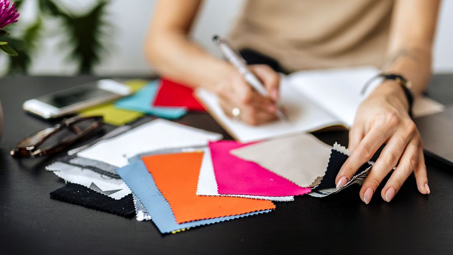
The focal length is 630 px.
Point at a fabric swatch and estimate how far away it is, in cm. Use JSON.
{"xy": [158, 200], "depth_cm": 46.1}
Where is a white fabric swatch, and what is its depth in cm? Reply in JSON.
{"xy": [147, 141], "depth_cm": 54.9}
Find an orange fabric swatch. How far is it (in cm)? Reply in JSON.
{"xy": [185, 189], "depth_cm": 47.2}
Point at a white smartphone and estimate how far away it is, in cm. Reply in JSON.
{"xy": [76, 98], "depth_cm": 62.8}
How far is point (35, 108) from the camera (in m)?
0.602
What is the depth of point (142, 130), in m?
0.570
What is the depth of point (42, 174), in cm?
49.9
